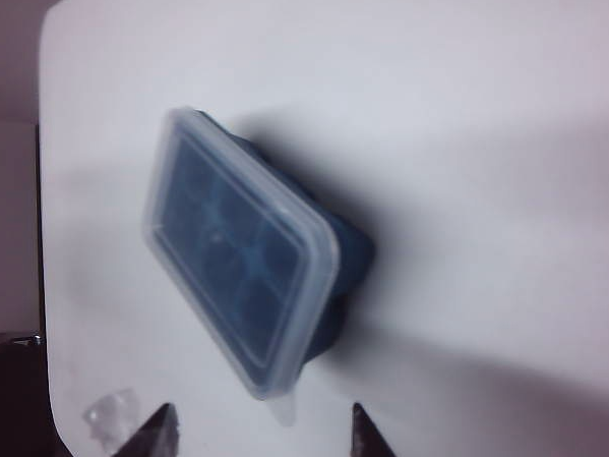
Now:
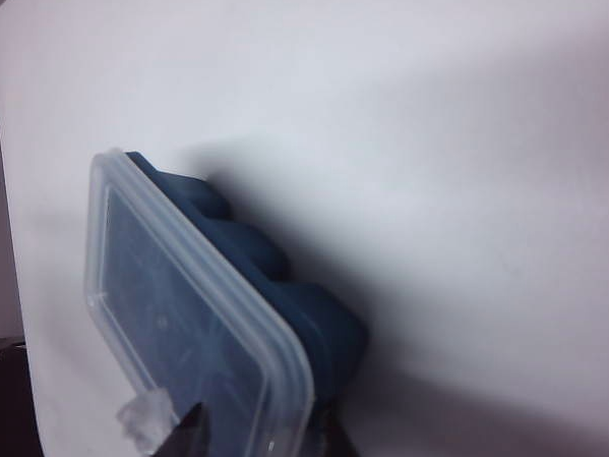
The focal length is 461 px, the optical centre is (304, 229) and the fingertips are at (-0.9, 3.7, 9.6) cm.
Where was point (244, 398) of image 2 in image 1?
[279, 286]
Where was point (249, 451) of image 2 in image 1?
[284, 315]
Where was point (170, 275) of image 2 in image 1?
[221, 203]
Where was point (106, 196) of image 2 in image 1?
[174, 144]
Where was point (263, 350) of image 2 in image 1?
[305, 237]
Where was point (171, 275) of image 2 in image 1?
[222, 203]
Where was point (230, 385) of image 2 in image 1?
[268, 280]
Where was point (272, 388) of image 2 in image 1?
[306, 260]
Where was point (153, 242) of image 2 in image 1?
[215, 175]
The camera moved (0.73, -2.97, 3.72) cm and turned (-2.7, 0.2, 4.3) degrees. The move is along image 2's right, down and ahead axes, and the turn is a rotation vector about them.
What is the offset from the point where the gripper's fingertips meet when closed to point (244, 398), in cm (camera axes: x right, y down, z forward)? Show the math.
Same point in image 1: (279, 286)
Lens distortion: small
Without the rotation = (279, 286) rotated by (2.7, -0.2, -4.3) degrees = (281, 266)
Parallax in y = 266 - 398 = -132 px
Pixels from centre = 266 - 229 = 37 px
Depth = (focal length · move down - pixels from centre · move ahead) / parallax = (461 · (-2.97) - 37 · 3.72) / (-132) = (-1369.17 - 137.64) / (-132) = -1506.81 / (-132) = 11.4 cm
Right of the camera = (x - centre x) · depth / focal length = (244 - 304) · 11.4 / 461 = -1.5 cm
Down from the camera = (y - centre y) · depth / focal length = (398 - 229) · 11.4 / 461 = 4.2 cm
From the fingertips = (right, down, depth) - fingertips = (-1.5, 4.2, 11.4) - (-0.9, 3.7, 9.6) = (-0.6, 0.5, 1.8) cm
Between the fingers? maybe
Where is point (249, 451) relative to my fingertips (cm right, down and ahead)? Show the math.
Same point in image 1: (284, 315)
Lens distortion: small
Without the rotation = (284, 315) rotated by (2.7, -0.2, -4.3) degrees = (288, 294)
Parallax in y = 294 - 451 = -157 px
Pixels from centre = 294 - 229 = 65 px
Depth = (focal length · move down - pixels from centre · move ahead) / parallax = (461 · (-2.97) - 65 · 3.72) / (-157) = (-1369.17 - 241.8) / (-157) = -1610.97 / (-157) = 10.3 cm
Right of the camera = (x - centre x) · depth / focal length = (249 - 304) · 10.3 / 461 = -1.2 cm
Down from the camera = (y - centre y) · depth / focal length = (451 - 229) · 10.3 / 461 = 5.0 cm
From the fingertips = (right, down, depth) - fingertips = (-1.2, 5.0, 10.3) - (-0.9, 3.7, 9.6) = (-0.3, 1.3, 0.7) cm
Between the fingers? maybe
